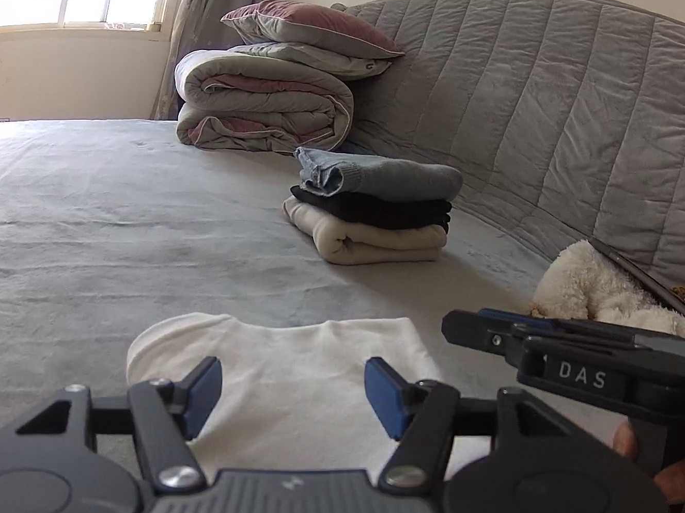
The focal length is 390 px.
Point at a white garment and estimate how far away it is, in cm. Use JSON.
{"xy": [341, 241], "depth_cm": 45.8}
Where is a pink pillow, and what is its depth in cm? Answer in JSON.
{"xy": [321, 27], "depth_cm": 92.4}
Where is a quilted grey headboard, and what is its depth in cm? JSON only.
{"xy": [568, 106], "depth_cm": 59.9}
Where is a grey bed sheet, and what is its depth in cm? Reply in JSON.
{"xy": [37, 243], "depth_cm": 36.6}
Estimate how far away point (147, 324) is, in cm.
29.0
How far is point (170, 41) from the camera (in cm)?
204.7
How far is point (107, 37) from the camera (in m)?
1.887
